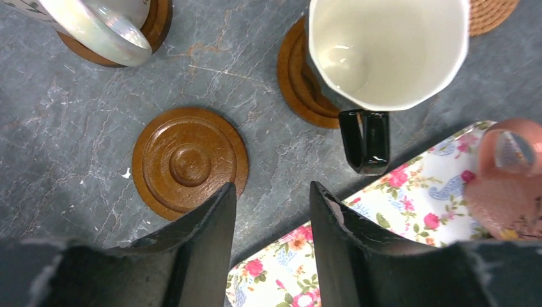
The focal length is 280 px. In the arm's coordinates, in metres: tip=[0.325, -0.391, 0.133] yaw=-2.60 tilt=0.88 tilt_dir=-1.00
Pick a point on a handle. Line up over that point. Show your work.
Handle: at (365, 141)
Going straight down, the gripper lands at: (277, 173)
Gap right in the image ≈ 0.053 m
Gap up in the image ≈ 0.025 m
Image right, in the arm's axes = (cos(yaw), sin(yaw)) = (cos(-2.60), sin(-2.60)) = (-0.857, -0.516)
Image up, in the arm's axes = (-sin(yaw), cos(yaw)) = (0.516, -0.857)
Move = gap right × image right + gap up × image up = 0.053 × (-0.857, -0.516) + 0.025 × (0.516, -0.857) = (-0.033, -0.049) m
New position = tip + move = (0.325, -0.391) + (-0.033, -0.049) = (0.292, -0.440) m
Distance to move = √((-0.033)² + (-0.049)²) = 0.059 m
Lined up before the move (within 0.02 m)? 0.059 ≥ 0.02, so no
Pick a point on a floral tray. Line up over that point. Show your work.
Floral tray: at (413, 201)
Going straight down, the gripper lands at: (277, 173)
Gap right in the image ≈ 0.129 m
Gap up in the image ≈ -0.028 m
Image right, in the arm's axes = (cos(yaw), sin(yaw)) = (cos(-2.60), sin(-2.60)) = (-0.857, -0.516)
Image up, in the arm's axes = (-sin(yaw), cos(yaw)) = (0.516, -0.857)
Move = gap right × image right + gap up × image up = 0.129 × (-0.857, -0.516) + (-0.028) × (0.516, -0.857) = (-0.125, -0.043) m
New position = tip + move = (0.325, -0.391) + (-0.125, -0.043) = (0.200, -0.434) m
Distance to move = √((-0.125)² + (-0.043)²) = 0.132 m
Lined up before the move (within 0.02 m)? 0.132 ≥ 0.02, so no
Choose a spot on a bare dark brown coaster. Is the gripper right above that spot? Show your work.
Bare dark brown coaster: at (190, 156)
Going straight down, the gripper lands at: (277, 173)
Gap right in the image ≈ -0.081 m
Gap up in the image ≈ 0.017 m
Image right, in the arm's axes = (cos(yaw), sin(yaw)) = (cos(-2.60), sin(-2.60)) = (-0.857, -0.516)
Image up, in the arm's axes = (-sin(yaw), cos(yaw)) = (0.516, -0.857)
Move = gap right × image right + gap up × image up = -0.081 × (-0.857, -0.516) + 0.017 × (0.516, -0.857) = (0.078, 0.027) m
New position = tip + move = (0.325, -0.391) + (0.078, 0.027) = (0.403, -0.364) m
Distance to move = √(0.078² + 0.027²) = 0.083 m
Lined up (within 0.02 m)? 0.083 ≥ 0.02, so no
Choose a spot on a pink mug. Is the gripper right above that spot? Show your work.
Pink mug: at (503, 193)
Going straight down, the gripper lands at: (277, 173)
Gap right in the image ≈ 0.169 m
Gap up in the image ≈ -0.012 m
Image right, in the arm's axes = (cos(yaw), sin(yaw)) = (cos(-2.60), sin(-2.60)) = (-0.857, -0.516)
Image up, in the arm's axes = (-sin(yaw), cos(yaw)) = (0.516, -0.857)
Move = gap right × image right + gap up × image up = 0.169 × (-0.857, -0.516) + (-0.012) × (0.516, -0.857) = (-0.151, -0.077) m
New position = tip + move = (0.325, -0.391) + (-0.151, -0.077) = (0.174, -0.468) m
Distance to move = √((-0.151)² + (-0.077)²) = 0.169 m
Lined up (within 0.02 m)? 0.169 ≥ 0.02, so no
